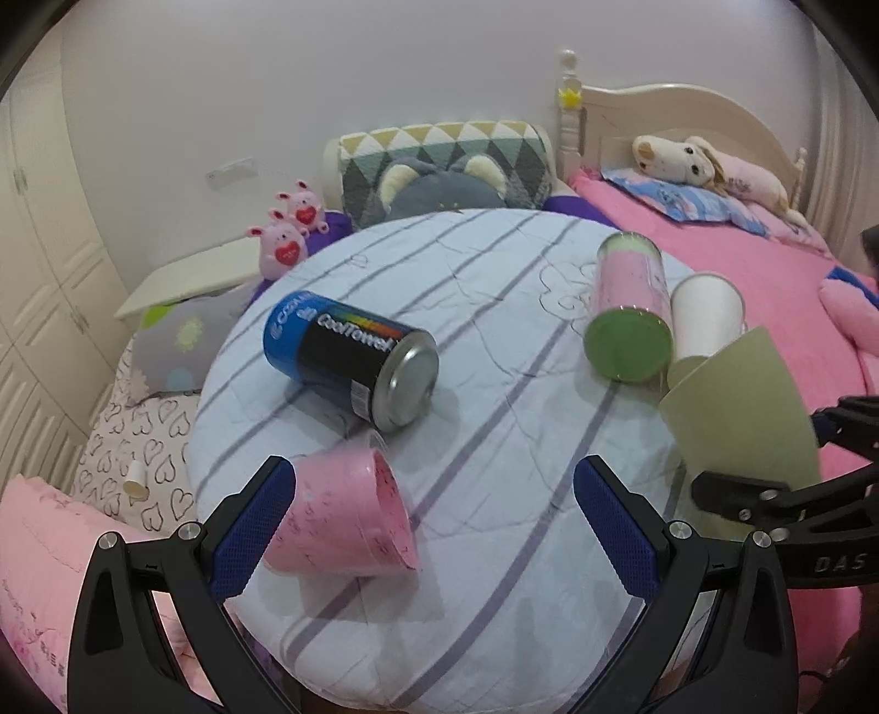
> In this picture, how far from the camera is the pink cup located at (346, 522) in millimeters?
115 millimetres
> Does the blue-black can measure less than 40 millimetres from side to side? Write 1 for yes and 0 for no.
0
